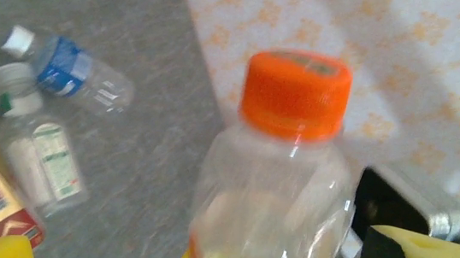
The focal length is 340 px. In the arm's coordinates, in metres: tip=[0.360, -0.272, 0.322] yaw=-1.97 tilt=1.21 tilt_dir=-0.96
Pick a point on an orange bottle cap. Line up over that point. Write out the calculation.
Orange bottle cap: at (295, 96)
Going straight down, the gripper lands: left of the image
Gap right in the image ≈ -0.002 m
Gap up in the image ≈ 0.035 m
Image right, in the arm's axes = (cos(yaw), sin(yaw)) = (cos(-1.97), sin(-1.97)) = (-0.389, -0.921)
Image up, in the arm's axes = (-sin(yaw), cos(yaw)) = (0.921, -0.389)
Move = gap right · image right + gap up · image up = -0.002 · (-0.389, -0.921) + 0.035 · (0.921, -0.389) = (0.033, -0.012) m
New position = tip + move = (0.360, -0.272) + (0.033, -0.012) = (0.393, -0.284) m
Length of the move = √(0.033² + (-0.012)²) = 0.035 m
Lined up to begin with (within 0.02 m)? 0.035 ≥ 0.02, so no
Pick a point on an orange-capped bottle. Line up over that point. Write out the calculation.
Orange-capped bottle: at (276, 190)
Going straight down, the gripper lands: left of the image
Gap right in the image ≈ 0.017 m
Gap up in the image ≈ 0.016 m
Image right, in the arm's axes = (cos(yaw), sin(yaw)) = (cos(-1.97), sin(-1.97)) = (-0.389, -0.921)
Image up, in the arm's axes = (-sin(yaw), cos(yaw)) = (0.921, -0.389)
Move = gap right · image right + gap up · image up = 0.017 · (-0.389, -0.921) + 0.016 · (0.921, -0.389) = (0.008, -0.022) m
New position = tip + move = (0.360, -0.272) + (0.008, -0.022) = (0.368, -0.294) m
Length of the move = √(0.008² + (-0.022)²) = 0.023 m
Lined up to begin with (within 0.02 m)? 0.023 ≥ 0.02, so no
